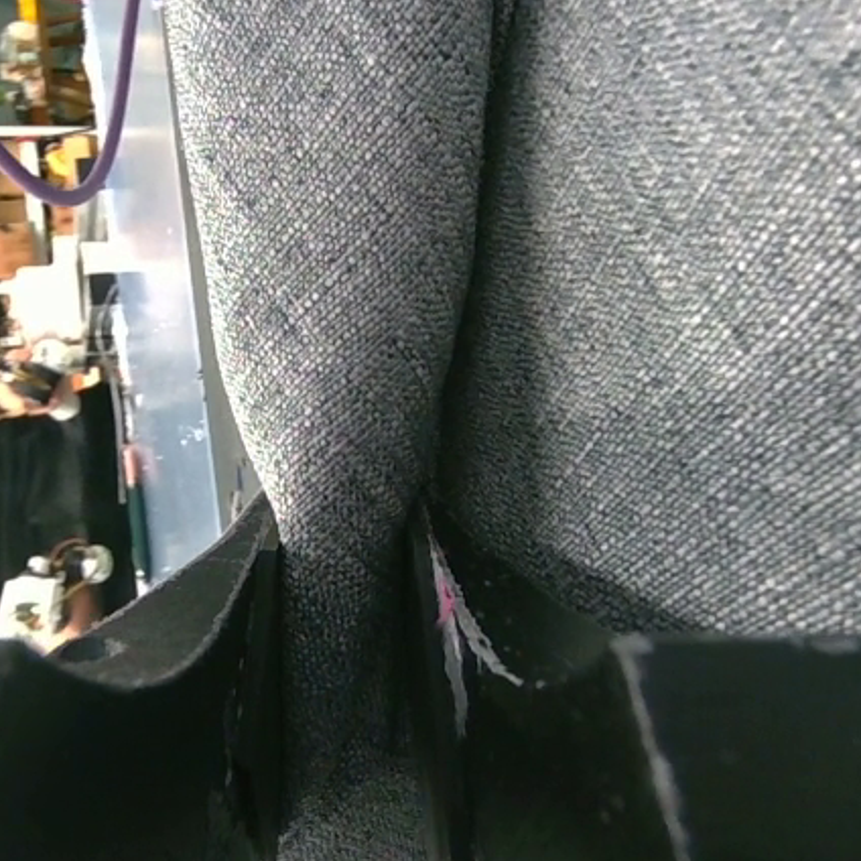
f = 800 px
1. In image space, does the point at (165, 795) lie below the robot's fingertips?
Yes.
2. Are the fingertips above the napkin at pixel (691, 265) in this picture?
No.
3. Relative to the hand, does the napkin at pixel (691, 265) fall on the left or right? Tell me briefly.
I'm going with right.
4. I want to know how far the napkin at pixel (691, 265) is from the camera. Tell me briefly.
0.084 meters or so.
